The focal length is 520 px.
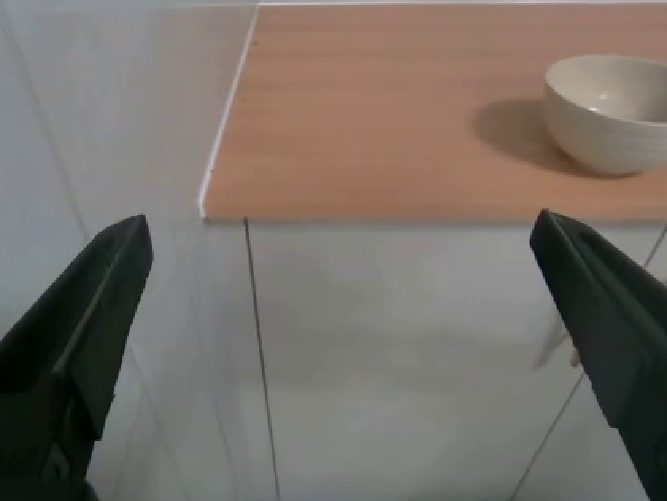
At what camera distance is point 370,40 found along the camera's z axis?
0.63 meters

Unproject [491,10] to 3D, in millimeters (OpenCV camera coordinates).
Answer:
(220, -336, 740)

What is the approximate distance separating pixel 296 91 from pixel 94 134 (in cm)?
31.7

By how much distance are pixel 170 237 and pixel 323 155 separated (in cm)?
15.4

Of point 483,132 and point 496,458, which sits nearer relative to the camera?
point 483,132

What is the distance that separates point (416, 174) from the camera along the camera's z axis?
0.40 meters

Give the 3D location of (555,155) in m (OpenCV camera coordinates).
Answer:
(0.180, -0.078, 0.433)

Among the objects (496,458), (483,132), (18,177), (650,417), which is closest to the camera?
(650,417)

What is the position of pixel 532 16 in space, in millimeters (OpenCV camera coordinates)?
(270, -317, 720)

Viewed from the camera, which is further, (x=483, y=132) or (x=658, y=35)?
(x=658, y=35)

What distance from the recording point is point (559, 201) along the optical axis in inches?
14.99

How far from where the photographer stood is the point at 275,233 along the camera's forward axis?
0.40m

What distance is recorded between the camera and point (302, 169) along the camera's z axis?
1.340 ft

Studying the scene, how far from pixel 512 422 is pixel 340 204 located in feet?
1.22

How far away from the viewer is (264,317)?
0.47 metres

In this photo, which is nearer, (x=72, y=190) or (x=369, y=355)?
(x=72, y=190)

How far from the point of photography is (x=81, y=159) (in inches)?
8.27

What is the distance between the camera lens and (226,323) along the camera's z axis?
477mm

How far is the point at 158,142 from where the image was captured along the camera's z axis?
0.968ft

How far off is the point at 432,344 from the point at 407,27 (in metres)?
0.41

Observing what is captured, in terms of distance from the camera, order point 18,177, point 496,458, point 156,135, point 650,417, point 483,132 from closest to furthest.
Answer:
1. point 650,417
2. point 18,177
3. point 156,135
4. point 483,132
5. point 496,458

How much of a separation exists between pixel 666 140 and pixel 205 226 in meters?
0.33

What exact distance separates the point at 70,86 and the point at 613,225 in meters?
0.38
